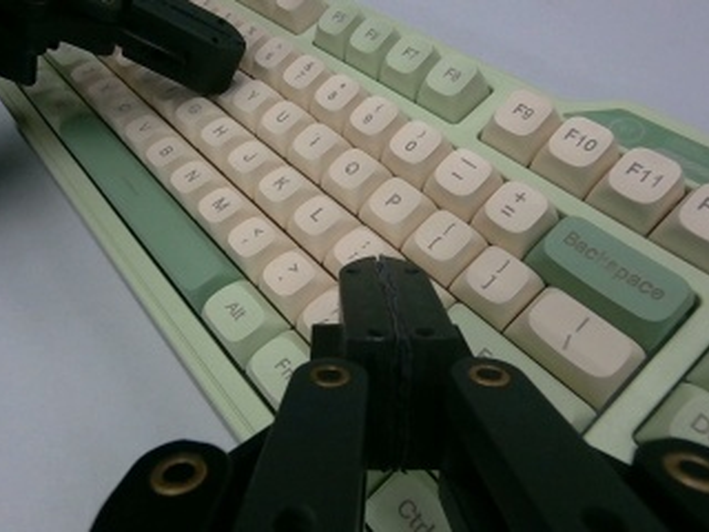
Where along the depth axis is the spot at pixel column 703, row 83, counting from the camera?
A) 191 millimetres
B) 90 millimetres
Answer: A) 191 millimetres
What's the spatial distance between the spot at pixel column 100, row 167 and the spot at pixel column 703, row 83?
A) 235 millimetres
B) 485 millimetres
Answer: A) 235 millimetres
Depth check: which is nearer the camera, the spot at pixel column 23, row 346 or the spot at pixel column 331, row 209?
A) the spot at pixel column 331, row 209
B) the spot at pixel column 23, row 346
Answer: A) the spot at pixel column 331, row 209
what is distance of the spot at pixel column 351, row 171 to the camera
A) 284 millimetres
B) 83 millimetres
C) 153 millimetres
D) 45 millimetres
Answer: C) 153 millimetres
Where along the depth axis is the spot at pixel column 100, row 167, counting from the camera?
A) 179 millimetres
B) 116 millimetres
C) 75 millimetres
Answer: A) 179 millimetres
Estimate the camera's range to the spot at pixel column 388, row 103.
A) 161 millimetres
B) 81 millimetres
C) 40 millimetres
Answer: A) 161 millimetres
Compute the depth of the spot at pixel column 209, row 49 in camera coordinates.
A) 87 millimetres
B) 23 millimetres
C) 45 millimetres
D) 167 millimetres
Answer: D) 167 millimetres
